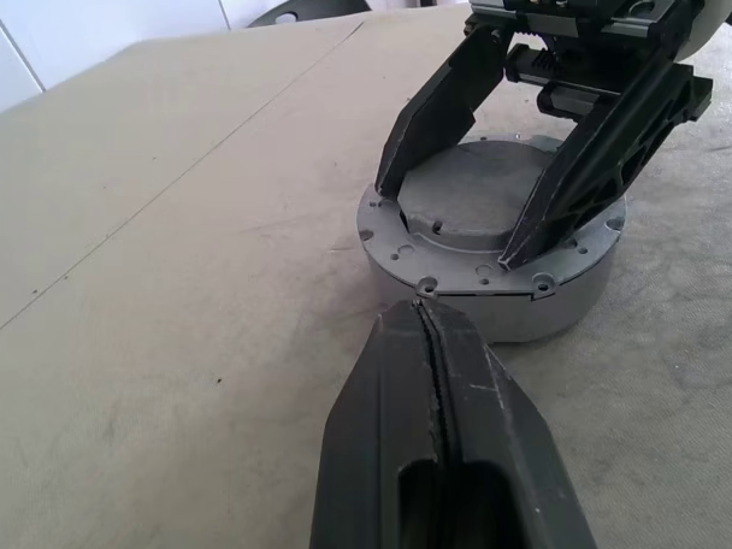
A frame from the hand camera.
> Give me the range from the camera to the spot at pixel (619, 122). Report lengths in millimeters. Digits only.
129
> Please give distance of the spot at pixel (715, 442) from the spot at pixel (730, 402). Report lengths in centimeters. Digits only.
1.5
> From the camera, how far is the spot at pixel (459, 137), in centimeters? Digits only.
18.8
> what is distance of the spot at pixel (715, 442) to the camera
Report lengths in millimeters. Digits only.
124
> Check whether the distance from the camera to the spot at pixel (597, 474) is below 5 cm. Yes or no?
no
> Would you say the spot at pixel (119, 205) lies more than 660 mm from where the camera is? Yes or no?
no
